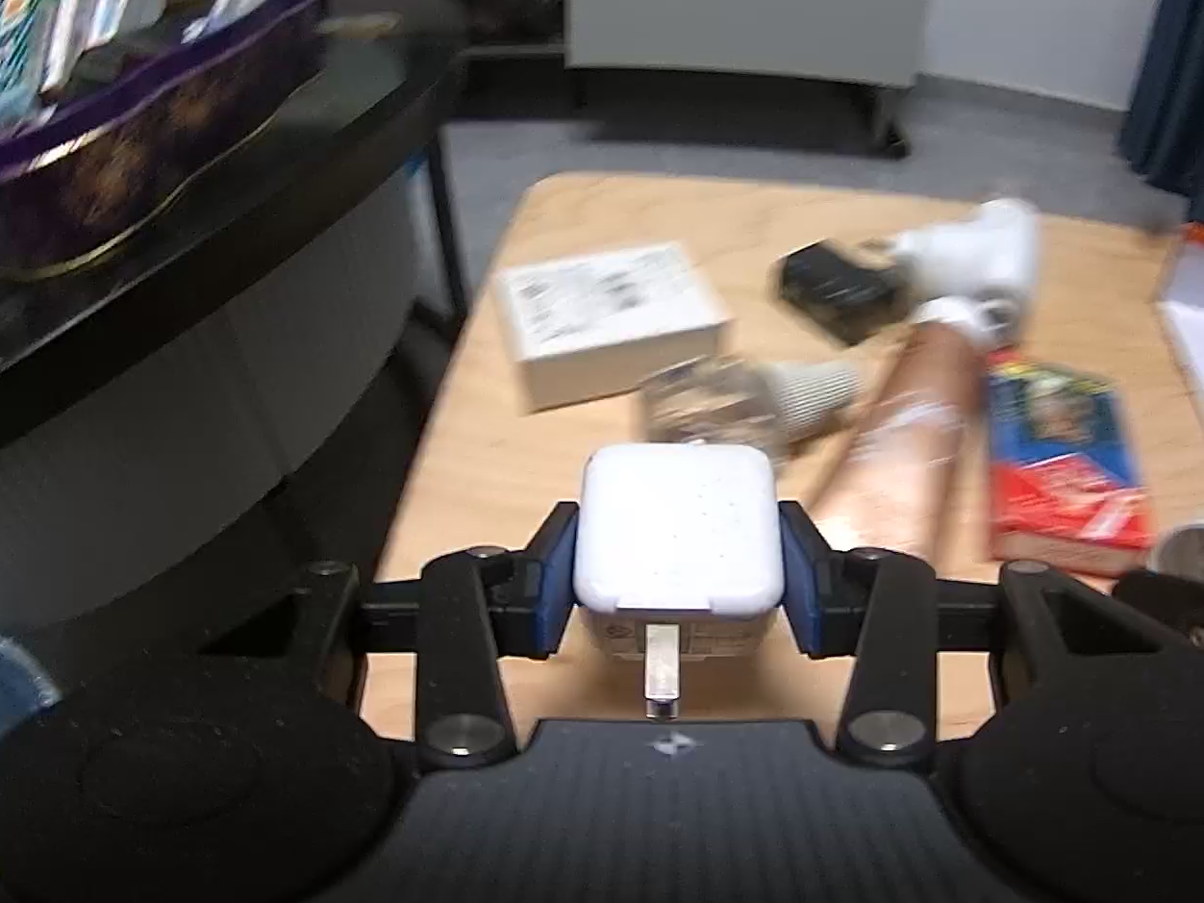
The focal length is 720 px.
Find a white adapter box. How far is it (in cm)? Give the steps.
Pixel: (597, 322)
Endpoints: (507, 342), (719, 301)
Span in pixels = sqrt((719 - 507)^2 + (342 - 301)^2) = 216 px
Real span ≈ 8.1 cm
Distance from the camera = focal length * real span / span in pixels = 720 * 8.1 / 216 = 27.0 cm
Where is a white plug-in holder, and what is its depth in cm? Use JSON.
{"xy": [678, 548], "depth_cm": 13.2}
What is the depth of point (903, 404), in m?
0.237
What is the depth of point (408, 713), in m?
0.166
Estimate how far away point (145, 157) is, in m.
0.224
